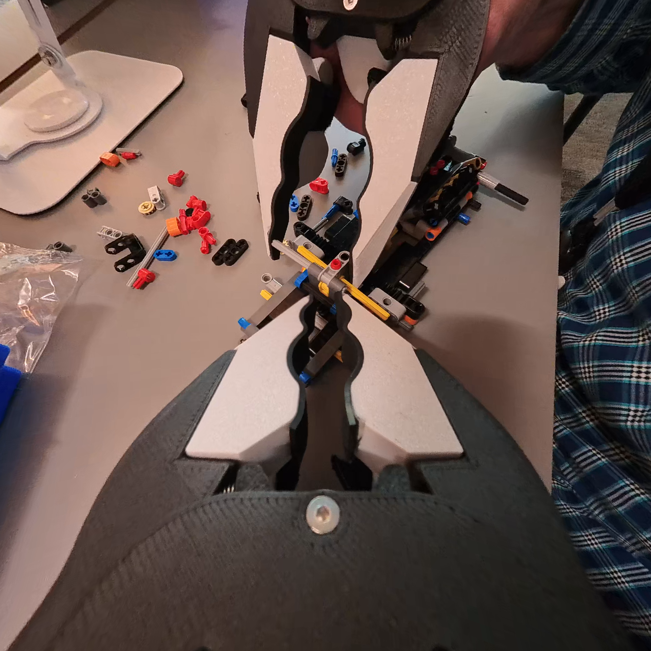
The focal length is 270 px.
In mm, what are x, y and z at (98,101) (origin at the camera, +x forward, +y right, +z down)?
(278, -231, -228)

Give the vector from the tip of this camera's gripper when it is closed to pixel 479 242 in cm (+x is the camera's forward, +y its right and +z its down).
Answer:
(4.4, 11.1, -4.4)

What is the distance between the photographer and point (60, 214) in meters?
0.23

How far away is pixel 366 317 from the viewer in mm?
112

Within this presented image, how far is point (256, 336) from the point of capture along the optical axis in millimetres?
101

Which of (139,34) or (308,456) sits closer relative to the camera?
(308,456)

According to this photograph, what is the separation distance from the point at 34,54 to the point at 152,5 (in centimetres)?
16.5

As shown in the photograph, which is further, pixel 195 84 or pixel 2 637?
pixel 195 84

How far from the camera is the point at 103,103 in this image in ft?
0.93

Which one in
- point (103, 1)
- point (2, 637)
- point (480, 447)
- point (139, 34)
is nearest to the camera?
point (480, 447)

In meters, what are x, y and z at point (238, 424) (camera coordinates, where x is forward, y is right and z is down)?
(0.069, -0.022, 0.025)

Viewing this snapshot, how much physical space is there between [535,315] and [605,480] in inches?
3.91

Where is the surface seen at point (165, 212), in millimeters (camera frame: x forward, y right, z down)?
(225, -132, -93)

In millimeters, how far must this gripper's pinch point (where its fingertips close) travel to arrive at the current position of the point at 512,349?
118

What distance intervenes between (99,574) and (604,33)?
32.0 centimetres

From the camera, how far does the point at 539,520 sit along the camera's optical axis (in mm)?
52

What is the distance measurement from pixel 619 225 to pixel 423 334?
11.4 cm

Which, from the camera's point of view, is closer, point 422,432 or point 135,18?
point 422,432

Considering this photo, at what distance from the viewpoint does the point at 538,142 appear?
0.755 feet

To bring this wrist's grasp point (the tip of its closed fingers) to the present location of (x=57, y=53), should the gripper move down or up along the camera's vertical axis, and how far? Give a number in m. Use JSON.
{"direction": "up", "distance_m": 0.271}

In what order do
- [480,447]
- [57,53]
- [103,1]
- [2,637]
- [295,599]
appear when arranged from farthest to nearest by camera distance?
[103,1] → [57,53] → [2,637] → [480,447] → [295,599]

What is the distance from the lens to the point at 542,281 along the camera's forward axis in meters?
0.18

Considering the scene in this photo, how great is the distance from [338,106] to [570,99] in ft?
5.96

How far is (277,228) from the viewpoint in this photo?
6.39 inches

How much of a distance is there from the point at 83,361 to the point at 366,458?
0.20m

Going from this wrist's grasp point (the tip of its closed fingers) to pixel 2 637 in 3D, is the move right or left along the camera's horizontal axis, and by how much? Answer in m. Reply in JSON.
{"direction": "left", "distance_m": 0.150}

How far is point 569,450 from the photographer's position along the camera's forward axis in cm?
16.8
